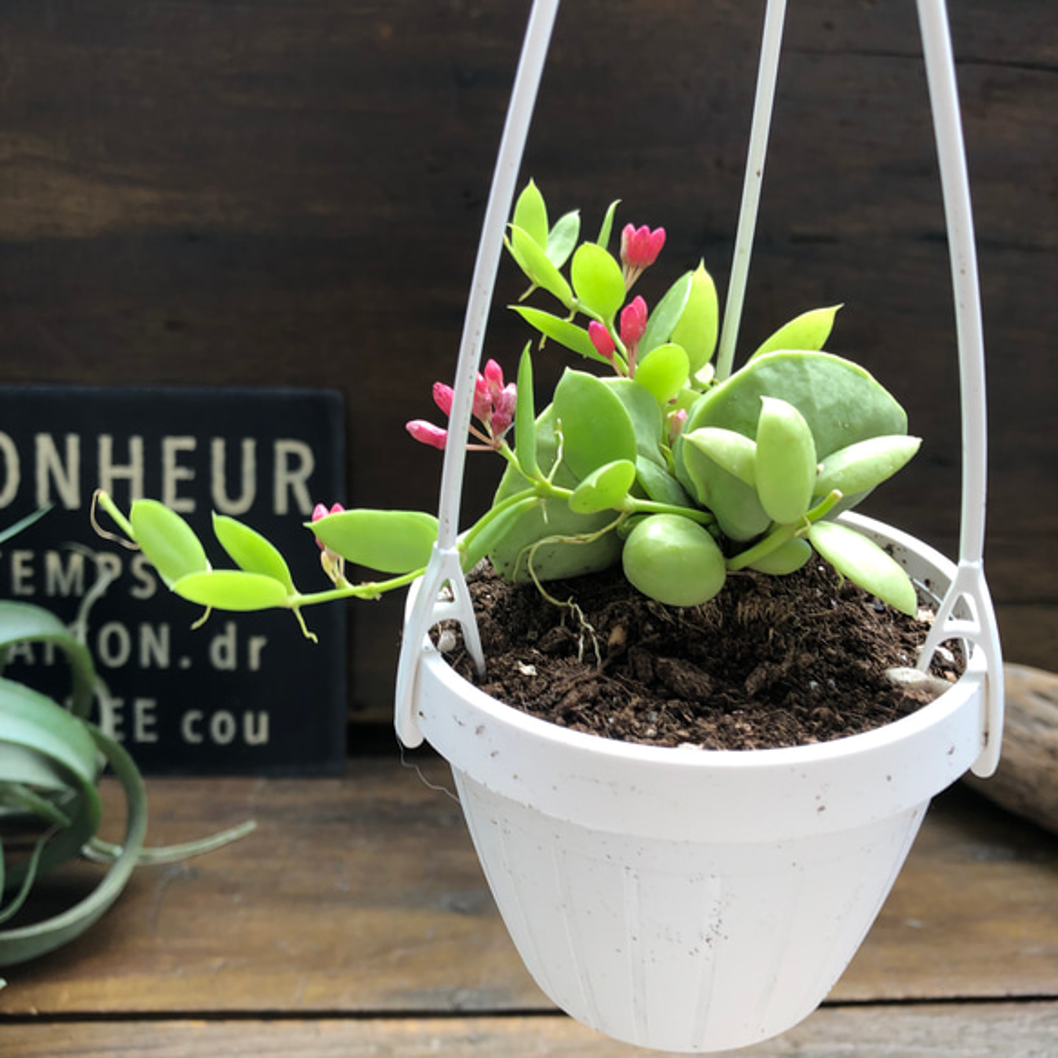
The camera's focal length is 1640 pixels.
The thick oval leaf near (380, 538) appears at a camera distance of 15.9 inches.
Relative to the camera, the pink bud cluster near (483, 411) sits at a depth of 16.2 inches.
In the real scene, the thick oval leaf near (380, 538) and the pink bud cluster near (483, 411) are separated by 1.6 inches, point to point.
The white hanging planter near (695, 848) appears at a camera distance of 15.2 inches.
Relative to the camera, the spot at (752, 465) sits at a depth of 15.0 inches.
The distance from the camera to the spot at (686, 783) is 14.7 inches.
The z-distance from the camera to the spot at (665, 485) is 16.9 inches.
